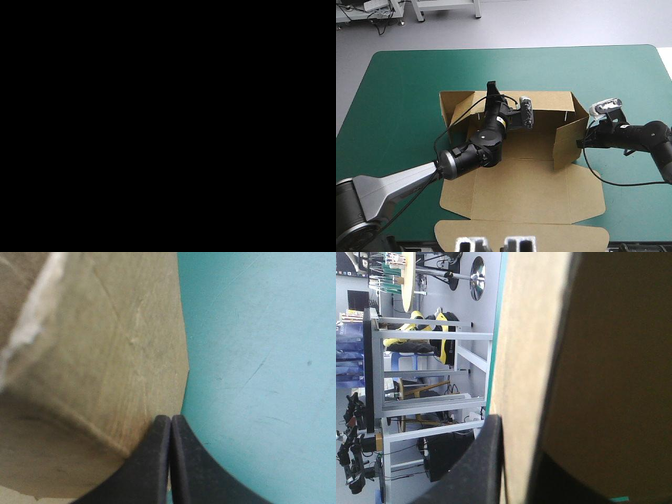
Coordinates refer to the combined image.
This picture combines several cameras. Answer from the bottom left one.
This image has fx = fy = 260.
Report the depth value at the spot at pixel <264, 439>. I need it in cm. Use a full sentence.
The depth of the spot at pixel <264, 439> is 20.8cm.
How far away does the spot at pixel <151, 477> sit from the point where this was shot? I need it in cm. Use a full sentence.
The spot at pixel <151, 477> is at a depth of 7.1cm.
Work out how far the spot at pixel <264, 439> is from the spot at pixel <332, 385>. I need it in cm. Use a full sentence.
A string stretched from the spot at pixel <264, 439> to the spot at pixel <332, 385> would measure 7.0cm.
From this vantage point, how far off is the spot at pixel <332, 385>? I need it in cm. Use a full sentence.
From the viewpoint of this photo, the spot at pixel <332, 385> is 21.2cm away.
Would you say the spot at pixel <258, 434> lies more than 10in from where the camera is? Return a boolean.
False
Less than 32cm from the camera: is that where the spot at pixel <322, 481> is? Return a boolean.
True
